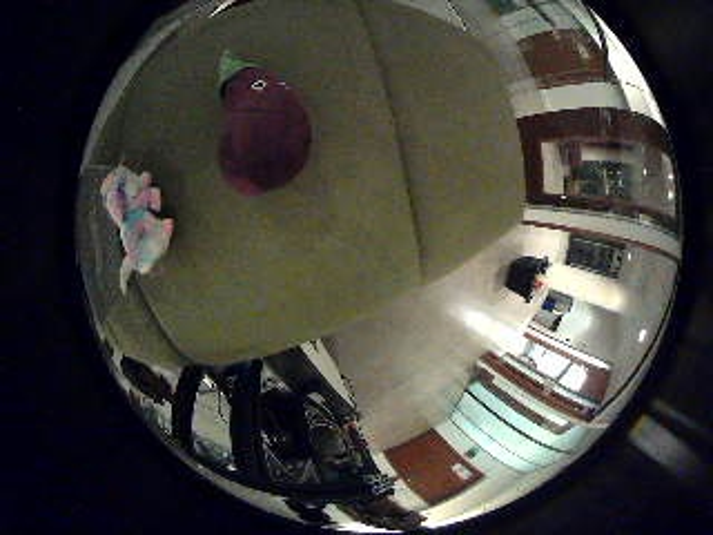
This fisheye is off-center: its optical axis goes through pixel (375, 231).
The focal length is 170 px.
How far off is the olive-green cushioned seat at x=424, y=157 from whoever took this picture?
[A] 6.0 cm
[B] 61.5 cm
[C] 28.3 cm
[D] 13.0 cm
C
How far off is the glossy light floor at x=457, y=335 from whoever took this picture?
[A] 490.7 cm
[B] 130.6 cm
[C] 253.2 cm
B
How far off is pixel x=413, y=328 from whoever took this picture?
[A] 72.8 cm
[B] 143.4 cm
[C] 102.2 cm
C
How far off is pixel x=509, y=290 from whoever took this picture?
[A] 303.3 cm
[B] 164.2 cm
B
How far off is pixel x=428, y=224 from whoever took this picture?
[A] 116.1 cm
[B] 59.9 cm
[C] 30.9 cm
C
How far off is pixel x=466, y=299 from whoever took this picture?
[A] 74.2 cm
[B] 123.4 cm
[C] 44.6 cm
B
